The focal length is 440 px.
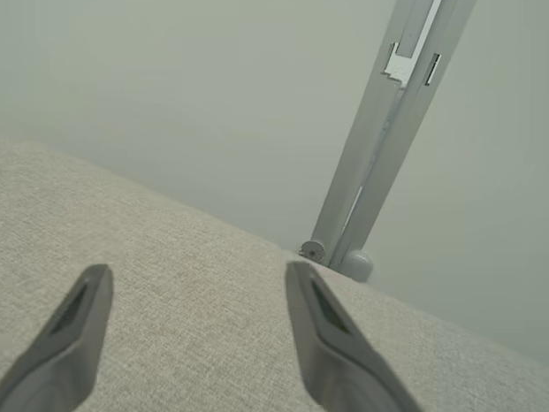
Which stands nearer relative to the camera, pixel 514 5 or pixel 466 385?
pixel 466 385

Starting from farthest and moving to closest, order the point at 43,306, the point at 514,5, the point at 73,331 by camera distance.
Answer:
1. the point at 514,5
2. the point at 43,306
3. the point at 73,331

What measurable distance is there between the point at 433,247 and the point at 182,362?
0.44 meters

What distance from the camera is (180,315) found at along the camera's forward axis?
0.21 meters

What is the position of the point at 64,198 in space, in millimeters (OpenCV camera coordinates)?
(-144, -6, 280)

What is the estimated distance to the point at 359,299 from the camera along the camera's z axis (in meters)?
0.29

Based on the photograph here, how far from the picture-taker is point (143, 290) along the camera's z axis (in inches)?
8.63

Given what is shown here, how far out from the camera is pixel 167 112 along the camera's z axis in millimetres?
608

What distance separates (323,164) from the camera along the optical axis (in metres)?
0.57

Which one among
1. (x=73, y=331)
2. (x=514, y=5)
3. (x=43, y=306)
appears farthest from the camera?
(x=514, y=5)

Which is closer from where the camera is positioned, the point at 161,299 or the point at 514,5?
the point at 161,299

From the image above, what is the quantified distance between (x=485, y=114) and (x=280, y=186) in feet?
0.77

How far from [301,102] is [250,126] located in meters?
0.07

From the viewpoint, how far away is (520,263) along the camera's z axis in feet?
1.74

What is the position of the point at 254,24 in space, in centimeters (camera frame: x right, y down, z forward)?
(-2.6, -21.1, 52.9)

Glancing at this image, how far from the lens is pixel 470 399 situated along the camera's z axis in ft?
0.73

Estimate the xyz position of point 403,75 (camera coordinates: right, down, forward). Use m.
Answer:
(0.131, -0.136, 0.505)

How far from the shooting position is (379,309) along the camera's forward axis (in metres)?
0.28

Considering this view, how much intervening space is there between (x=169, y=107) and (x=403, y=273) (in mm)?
381

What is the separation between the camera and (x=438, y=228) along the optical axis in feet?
1.81

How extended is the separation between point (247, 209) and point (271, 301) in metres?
0.39

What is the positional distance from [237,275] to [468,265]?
384mm
